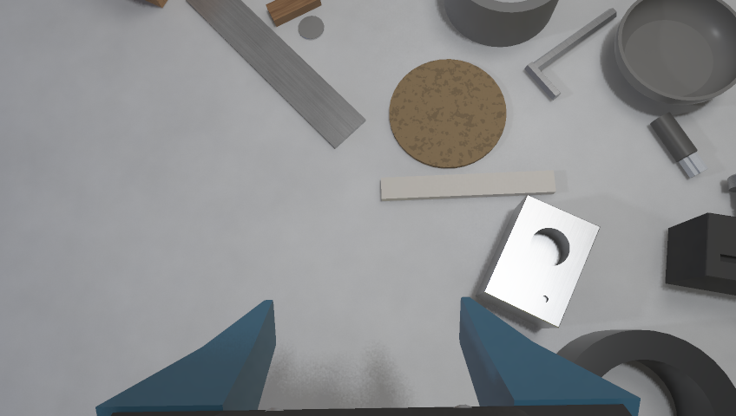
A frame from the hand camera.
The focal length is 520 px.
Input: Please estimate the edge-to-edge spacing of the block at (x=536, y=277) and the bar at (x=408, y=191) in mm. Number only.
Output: 10
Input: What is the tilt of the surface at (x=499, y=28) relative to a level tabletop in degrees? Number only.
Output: 90
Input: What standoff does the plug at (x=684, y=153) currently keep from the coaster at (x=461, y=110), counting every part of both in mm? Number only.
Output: 108
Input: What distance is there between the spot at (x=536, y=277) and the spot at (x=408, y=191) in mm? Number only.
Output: 114
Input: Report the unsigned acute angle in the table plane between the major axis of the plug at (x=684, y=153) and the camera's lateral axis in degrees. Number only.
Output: 63
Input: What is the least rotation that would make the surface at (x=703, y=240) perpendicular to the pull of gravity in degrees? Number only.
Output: 88
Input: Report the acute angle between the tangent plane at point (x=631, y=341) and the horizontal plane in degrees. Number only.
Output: 0
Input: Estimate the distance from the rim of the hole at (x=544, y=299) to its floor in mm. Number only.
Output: 4
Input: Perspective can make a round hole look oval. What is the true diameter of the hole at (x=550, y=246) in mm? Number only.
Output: 26
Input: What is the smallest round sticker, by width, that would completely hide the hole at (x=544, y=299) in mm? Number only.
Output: 5
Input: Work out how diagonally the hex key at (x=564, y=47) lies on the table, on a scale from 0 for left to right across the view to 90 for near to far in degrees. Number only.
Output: 36
